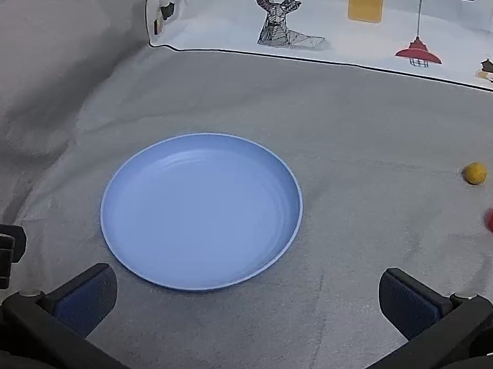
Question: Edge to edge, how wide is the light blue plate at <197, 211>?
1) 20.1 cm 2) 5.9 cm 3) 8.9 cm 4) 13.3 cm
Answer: 1) 20.1 cm

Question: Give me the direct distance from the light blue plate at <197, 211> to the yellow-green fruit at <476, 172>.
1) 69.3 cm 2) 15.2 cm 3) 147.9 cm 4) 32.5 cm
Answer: 4) 32.5 cm

